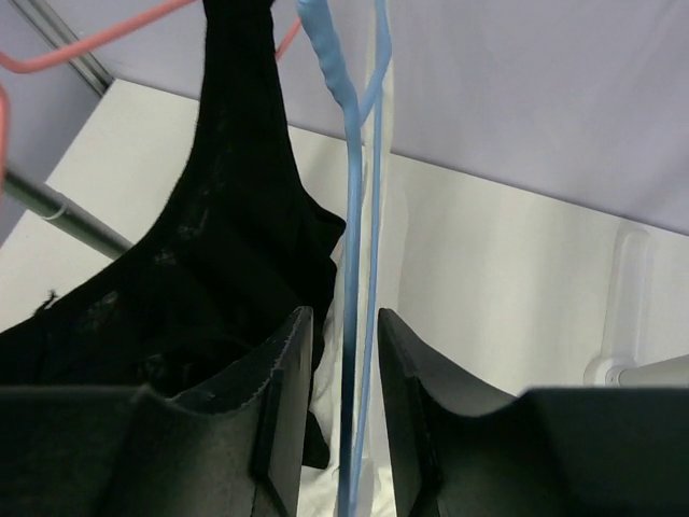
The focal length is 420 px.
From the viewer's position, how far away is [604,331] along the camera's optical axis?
49.2cm

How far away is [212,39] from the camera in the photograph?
212 millimetres

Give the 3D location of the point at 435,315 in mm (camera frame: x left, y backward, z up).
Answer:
(-106, -517, -64)

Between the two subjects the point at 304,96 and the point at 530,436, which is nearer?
the point at 530,436

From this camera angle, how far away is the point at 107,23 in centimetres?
57.2

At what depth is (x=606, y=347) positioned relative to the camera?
486 mm

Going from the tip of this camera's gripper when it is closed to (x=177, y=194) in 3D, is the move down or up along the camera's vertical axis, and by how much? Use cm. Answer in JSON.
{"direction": "up", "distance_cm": 5.8}

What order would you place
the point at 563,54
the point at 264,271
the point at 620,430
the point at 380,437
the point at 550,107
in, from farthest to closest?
the point at 380,437 → the point at 550,107 → the point at 563,54 → the point at 264,271 → the point at 620,430

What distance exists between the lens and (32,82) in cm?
62.3

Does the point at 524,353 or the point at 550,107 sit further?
the point at 524,353

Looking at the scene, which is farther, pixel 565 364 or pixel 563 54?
pixel 565 364

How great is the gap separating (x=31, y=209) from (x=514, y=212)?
0.513 m

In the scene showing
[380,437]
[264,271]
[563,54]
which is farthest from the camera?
[380,437]

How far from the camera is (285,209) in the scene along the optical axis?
342mm

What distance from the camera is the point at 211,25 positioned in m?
0.208

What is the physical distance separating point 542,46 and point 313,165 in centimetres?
32.8

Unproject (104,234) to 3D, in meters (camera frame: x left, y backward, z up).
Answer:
(0.210, -0.360, 0.025)

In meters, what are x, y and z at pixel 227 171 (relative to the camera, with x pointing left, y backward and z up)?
(0.075, -0.261, 0.057)

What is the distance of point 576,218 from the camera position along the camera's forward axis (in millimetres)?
543

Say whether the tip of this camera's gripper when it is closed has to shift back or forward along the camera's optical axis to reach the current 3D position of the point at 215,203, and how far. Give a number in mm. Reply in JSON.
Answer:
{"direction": "forward", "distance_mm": 115}

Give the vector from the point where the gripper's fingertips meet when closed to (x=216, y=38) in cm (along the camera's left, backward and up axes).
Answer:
(6.6, -6.5, 13.4)

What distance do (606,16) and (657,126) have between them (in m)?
0.134

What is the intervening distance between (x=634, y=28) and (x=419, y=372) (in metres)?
0.373

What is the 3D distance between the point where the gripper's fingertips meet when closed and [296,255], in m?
0.240

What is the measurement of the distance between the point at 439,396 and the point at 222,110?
21.4 centimetres

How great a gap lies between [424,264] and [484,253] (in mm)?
78

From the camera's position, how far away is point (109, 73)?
69.8 centimetres
